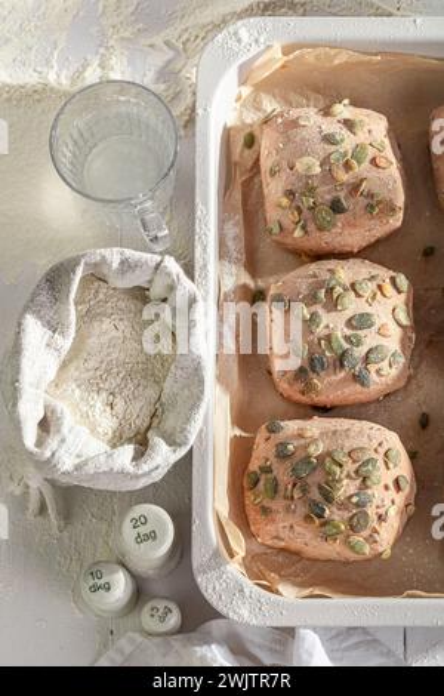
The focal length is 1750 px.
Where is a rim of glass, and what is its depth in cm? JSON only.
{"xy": [98, 86], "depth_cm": 107.2}
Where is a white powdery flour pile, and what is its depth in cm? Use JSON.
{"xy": [111, 366], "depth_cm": 101.4}
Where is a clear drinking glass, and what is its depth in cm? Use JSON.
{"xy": [120, 154], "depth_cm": 108.8}
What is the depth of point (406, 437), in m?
1.05
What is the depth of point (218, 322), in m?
1.05
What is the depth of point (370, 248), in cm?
107.8
